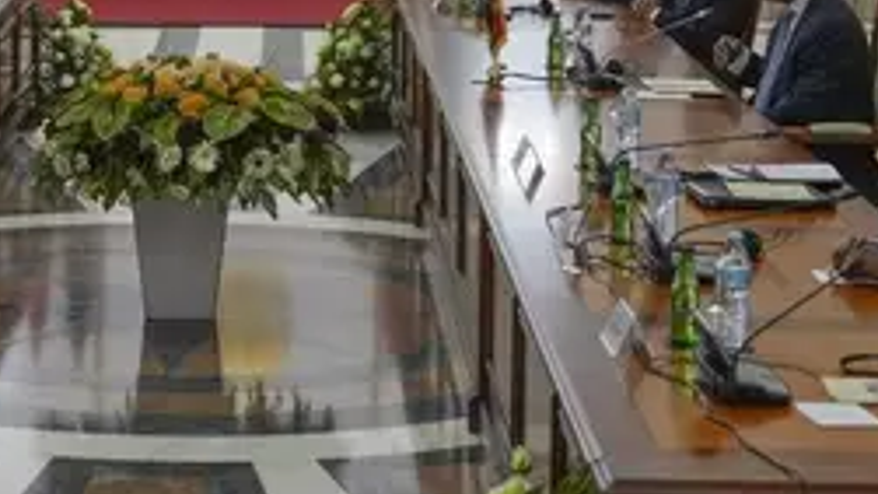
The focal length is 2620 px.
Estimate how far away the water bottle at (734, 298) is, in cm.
437.1
